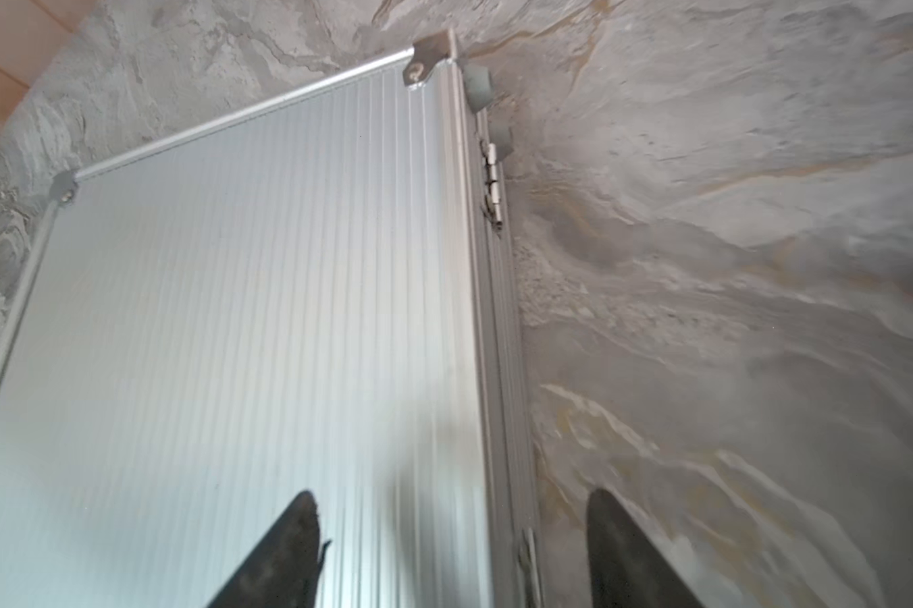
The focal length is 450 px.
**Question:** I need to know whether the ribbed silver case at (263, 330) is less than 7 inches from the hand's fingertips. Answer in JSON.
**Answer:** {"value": true}

